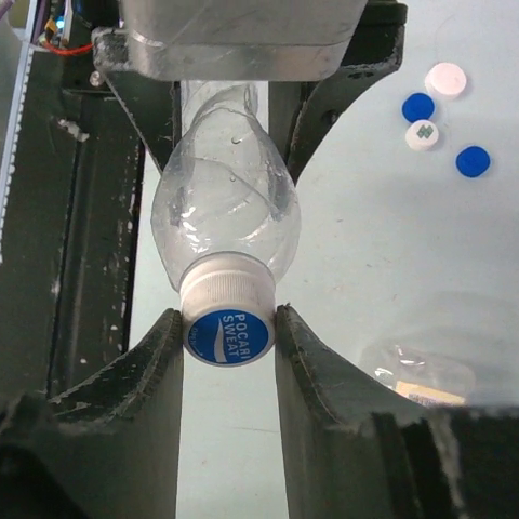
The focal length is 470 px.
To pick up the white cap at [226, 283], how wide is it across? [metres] Around 0.028 m, I'd say.
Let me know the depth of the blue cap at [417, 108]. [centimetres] The depth is 47.3 cm.
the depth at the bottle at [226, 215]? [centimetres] I'd say 16.2 cm.
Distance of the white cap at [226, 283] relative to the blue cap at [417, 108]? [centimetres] Roughly 41.5 cm in a straight line.
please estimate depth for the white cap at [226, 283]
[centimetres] About 14.2 cm.
